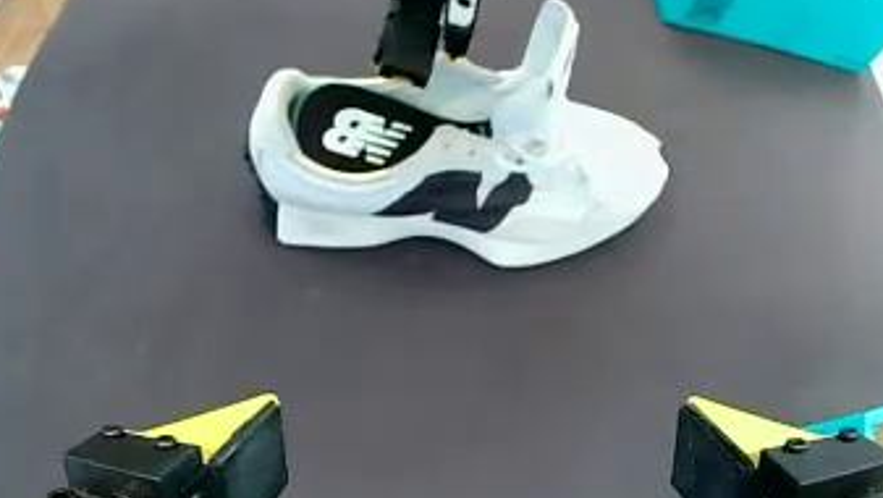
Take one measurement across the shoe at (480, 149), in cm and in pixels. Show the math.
Real span ≈ 23.9 cm
Opposite edges: (275, 203), (612, 115)
Apparent span = √((612 - 275)² + (203 - 115)²) = 348 px
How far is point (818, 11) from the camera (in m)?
0.488
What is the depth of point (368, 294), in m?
0.365
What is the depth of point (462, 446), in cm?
33.0
